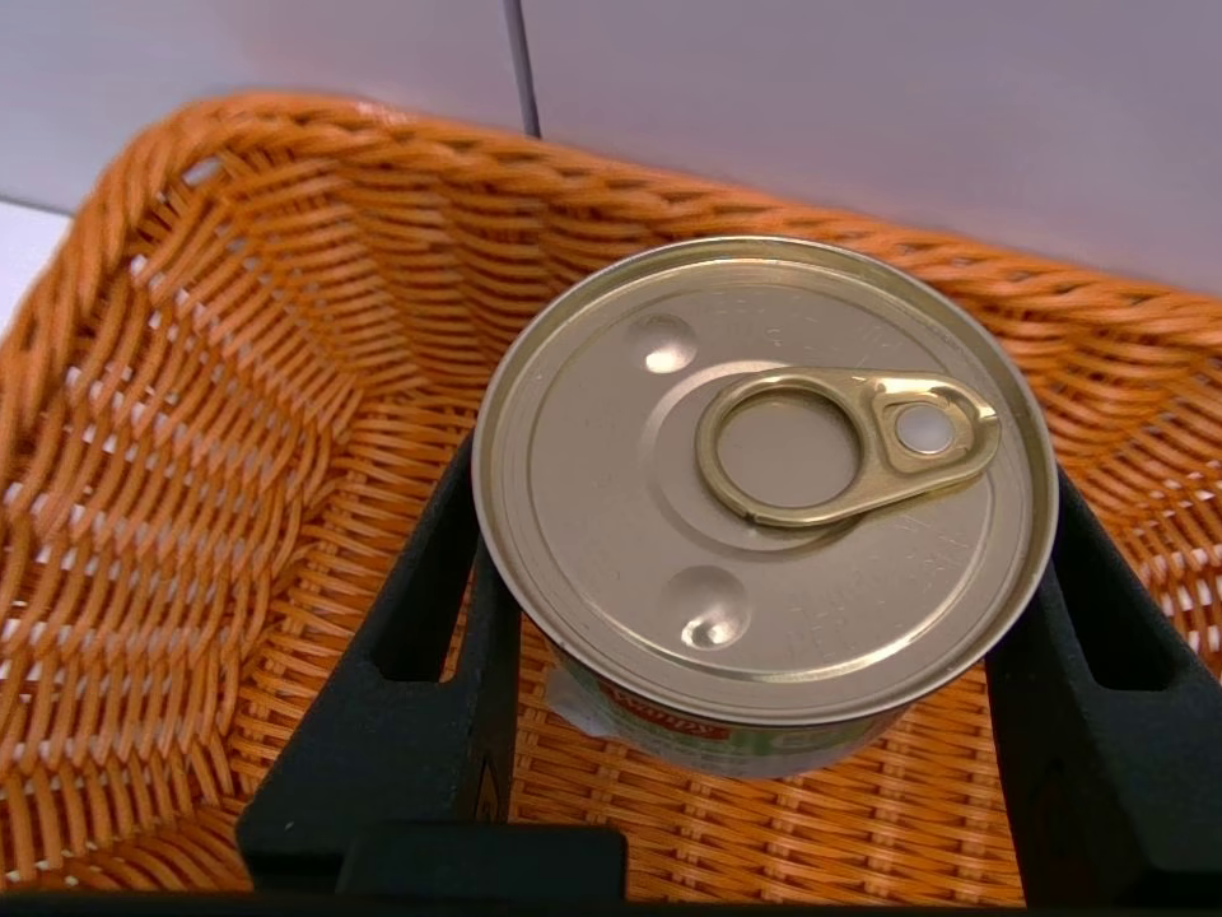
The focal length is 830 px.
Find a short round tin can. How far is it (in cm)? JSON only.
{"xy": [765, 469], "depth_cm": 9.4}
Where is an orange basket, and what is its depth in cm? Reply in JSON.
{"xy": [323, 243], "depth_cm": 20.5}
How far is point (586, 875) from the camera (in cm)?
6.1
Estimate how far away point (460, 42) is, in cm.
16.5
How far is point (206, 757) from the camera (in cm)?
20.4
